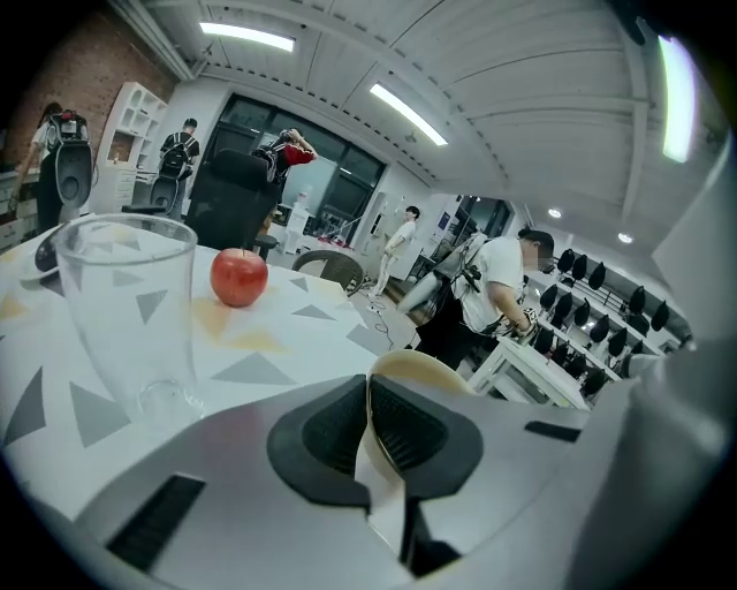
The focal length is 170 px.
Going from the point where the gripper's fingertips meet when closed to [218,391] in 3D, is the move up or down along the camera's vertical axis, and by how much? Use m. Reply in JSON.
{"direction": "down", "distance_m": 0.032}

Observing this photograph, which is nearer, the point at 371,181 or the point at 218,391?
the point at 218,391

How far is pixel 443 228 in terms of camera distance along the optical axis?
4.71 meters

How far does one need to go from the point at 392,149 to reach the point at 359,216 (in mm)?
1656

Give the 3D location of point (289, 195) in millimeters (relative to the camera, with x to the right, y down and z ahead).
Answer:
(-1555, -1938, 3077)

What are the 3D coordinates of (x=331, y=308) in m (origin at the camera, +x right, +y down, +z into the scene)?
(-0.069, 0.033, 0.332)

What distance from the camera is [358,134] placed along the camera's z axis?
271.2 centimetres

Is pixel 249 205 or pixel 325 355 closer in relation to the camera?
pixel 325 355

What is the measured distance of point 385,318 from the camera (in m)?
2.41

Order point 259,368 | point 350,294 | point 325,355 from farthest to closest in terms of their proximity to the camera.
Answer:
point 350,294 → point 325,355 → point 259,368

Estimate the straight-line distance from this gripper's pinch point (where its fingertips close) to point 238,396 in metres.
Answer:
0.12

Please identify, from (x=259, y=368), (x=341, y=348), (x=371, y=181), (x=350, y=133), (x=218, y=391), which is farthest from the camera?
(x=371, y=181)

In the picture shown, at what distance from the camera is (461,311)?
97.6cm

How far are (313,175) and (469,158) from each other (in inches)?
116.86

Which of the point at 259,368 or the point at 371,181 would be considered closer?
the point at 259,368

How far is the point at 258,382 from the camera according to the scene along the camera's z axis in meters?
0.14

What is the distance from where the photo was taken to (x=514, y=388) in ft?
5.26

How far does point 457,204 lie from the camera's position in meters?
4.51

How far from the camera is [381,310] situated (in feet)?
8.57

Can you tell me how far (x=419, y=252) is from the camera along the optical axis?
4.24m

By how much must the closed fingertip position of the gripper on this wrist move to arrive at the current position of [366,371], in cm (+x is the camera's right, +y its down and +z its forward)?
(-0.8, 5.4, 11.1)

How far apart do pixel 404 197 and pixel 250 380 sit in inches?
157.46

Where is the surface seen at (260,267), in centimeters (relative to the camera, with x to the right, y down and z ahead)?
(-14.4, -3.2, 21.4)

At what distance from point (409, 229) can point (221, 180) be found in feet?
8.37

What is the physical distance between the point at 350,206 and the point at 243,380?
4.14 metres

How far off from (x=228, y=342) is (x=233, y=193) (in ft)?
3.33

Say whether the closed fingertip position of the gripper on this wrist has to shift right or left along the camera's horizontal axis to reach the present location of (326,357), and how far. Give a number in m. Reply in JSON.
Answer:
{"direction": "left", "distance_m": 0.060}
